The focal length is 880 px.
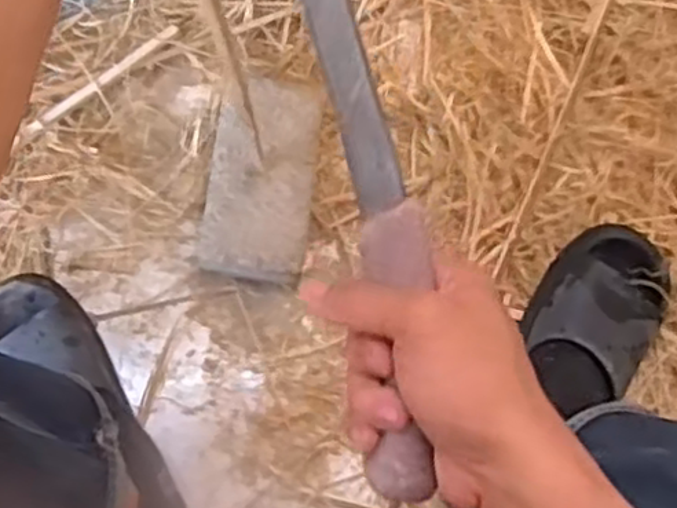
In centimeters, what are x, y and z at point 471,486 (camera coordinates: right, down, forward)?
(5.5, 9.7, 38.1)

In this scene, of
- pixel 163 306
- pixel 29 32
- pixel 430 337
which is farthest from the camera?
pixel 163 306

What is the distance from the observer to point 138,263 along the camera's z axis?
90.6cm

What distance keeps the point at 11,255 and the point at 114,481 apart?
318 millimetres

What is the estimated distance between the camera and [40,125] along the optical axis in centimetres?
91.8

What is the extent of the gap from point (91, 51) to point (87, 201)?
18.4cm

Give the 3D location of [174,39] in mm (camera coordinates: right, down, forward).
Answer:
(-187, -244, 971)

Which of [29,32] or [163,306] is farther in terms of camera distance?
[163,306]

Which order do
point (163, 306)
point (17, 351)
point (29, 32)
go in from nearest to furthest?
1. point (29, 32)
2. point (17, 351)
3. point (163, 306)

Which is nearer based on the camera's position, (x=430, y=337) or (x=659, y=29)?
(x=430, y=337)

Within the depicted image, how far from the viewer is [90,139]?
91.9 cm

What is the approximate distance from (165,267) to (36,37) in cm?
60.1

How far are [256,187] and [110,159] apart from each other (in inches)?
6.70

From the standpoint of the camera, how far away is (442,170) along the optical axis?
3.105 ft

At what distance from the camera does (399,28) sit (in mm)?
999

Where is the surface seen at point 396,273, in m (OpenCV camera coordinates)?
(0.026, 0.008, 0.397)

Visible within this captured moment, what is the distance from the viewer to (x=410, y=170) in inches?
37.87

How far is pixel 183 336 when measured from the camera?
0.887 m

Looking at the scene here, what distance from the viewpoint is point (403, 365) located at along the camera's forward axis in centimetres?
37.3

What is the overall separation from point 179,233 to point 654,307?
1.585 feet

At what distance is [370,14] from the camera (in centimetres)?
99.3

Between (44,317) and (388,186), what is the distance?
1.717ft

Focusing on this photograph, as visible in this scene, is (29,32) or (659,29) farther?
(659,29)
